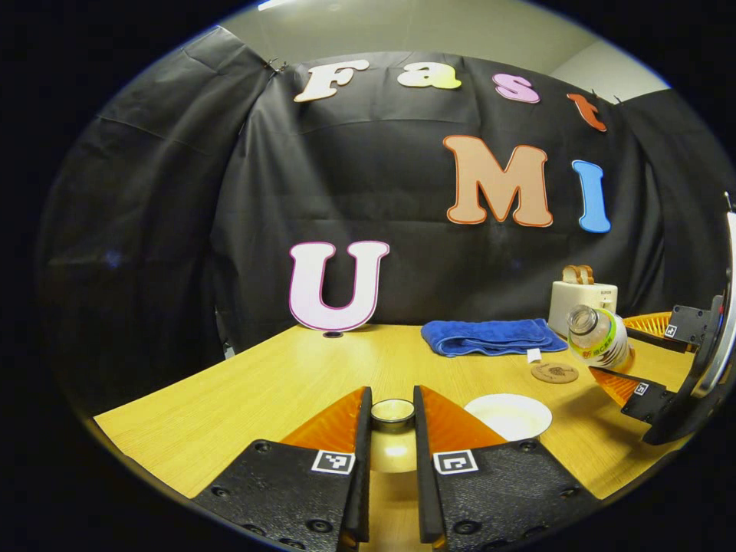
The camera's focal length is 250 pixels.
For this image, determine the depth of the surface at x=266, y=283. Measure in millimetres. 699 mm
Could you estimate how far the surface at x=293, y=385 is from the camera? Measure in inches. 12.5 in
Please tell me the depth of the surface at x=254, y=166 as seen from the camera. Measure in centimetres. 66.7 cm
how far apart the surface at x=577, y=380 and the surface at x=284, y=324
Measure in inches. 29.4 in
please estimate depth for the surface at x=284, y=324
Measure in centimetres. 71.5 cm
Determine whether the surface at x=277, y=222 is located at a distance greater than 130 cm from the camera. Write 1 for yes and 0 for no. 0
